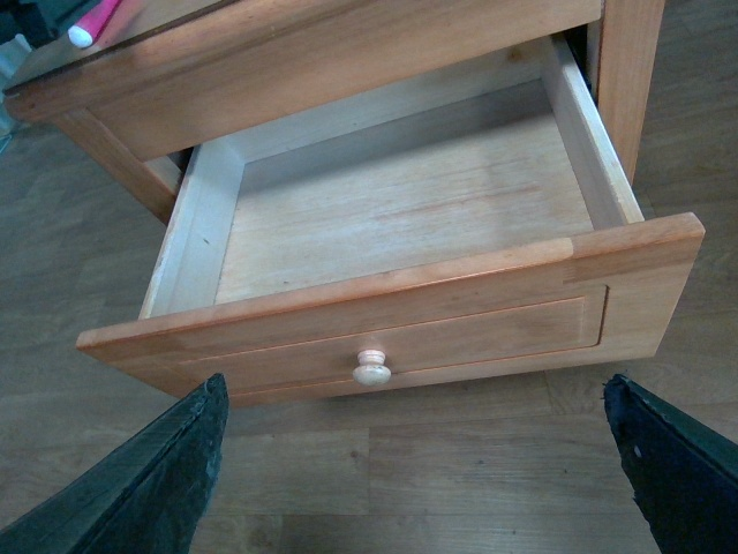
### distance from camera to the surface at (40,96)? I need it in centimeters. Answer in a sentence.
The range from the camera to the surface at (40,96) is 33.5 cm.

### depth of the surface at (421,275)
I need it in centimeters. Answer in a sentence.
Seen from the camera, the surface at (421,275) lies at a depth of 24.1 cm.

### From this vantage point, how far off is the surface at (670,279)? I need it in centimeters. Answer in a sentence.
From the lens, the surface at (670,279) is about 23.5 cm away.

